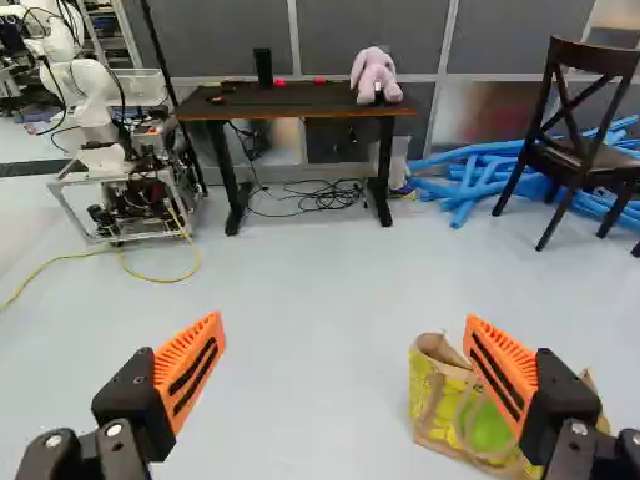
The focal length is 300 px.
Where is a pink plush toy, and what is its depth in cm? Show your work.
Location: (374, 74)
Edges: (374, 46), (376, 100)
Size in pixels = √((376 - 374)² + (100 - 46)²) = 54 px
Actual size ≈ 24.2 cm
Depth = focal length × actual size / size in pixels = 300 × 24.2 / 54 = 134.4 cm
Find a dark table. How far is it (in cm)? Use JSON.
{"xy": [283, 104], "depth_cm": 134.5}
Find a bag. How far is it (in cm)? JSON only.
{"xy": [437, 409], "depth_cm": 84.0}
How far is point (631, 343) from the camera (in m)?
1.15
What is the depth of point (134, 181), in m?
1.44
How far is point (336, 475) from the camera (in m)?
0.83
